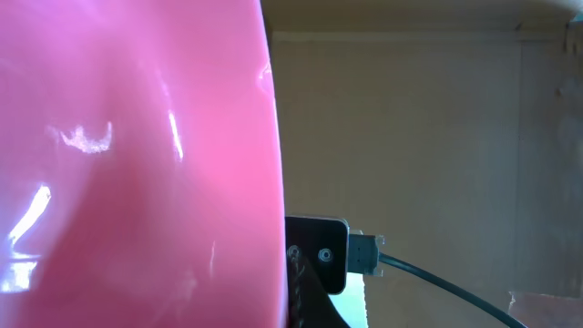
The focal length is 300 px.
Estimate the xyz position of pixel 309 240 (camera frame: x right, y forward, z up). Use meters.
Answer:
(0.010, 0.172, -0.044)

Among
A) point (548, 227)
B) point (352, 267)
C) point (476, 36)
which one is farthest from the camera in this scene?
point (476, 36)

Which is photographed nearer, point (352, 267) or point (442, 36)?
point (352, 267)

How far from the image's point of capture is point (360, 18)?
2.443 feet

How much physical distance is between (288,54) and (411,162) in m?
0.448

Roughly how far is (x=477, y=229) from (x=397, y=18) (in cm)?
54.5

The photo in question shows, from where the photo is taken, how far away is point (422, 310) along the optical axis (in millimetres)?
707

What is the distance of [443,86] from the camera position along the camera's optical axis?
2.388 ft

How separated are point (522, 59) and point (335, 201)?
55.6 cm

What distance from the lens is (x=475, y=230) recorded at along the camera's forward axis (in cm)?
69.4

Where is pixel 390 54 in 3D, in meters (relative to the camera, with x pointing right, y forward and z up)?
(0.254, 0.763, 0.287)

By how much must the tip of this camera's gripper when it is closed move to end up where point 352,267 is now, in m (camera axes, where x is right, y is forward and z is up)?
(0.036, 0.075, -0.026)

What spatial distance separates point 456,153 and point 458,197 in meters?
0.105

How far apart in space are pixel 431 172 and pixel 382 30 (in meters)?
0.388

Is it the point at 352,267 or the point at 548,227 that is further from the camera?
the point at 548,227

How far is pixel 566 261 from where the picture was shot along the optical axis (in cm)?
65.5

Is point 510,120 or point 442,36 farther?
point 442,36

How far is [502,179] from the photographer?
27.00 inches

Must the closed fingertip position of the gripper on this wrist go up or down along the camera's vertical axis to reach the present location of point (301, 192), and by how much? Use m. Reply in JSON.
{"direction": "down", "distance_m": 0.041}

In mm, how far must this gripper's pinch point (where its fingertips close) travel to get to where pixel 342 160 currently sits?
692

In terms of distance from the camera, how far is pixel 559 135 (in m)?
0.662

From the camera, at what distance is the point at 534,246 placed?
26.28 inches

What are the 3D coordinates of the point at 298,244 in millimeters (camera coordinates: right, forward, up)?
(3, 172, -46)

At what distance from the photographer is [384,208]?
0.739m

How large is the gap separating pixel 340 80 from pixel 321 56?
0.297 feet

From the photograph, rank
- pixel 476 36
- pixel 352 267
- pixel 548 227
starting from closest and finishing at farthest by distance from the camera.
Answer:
pixel 352 267 → pixel 548 227 → pixel 476 36
